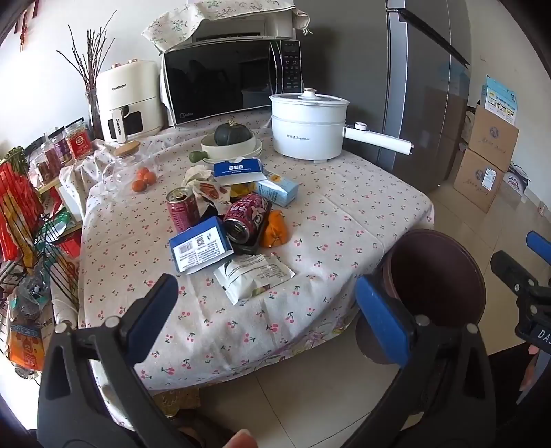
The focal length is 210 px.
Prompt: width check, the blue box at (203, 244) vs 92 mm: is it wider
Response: no

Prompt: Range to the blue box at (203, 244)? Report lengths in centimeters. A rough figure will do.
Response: 29 cm

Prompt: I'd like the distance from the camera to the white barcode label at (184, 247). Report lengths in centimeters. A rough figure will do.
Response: 30 cm

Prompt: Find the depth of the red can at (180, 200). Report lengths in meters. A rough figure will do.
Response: 0.33 m

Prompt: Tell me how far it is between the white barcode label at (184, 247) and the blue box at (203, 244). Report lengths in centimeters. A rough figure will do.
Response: 3 cm

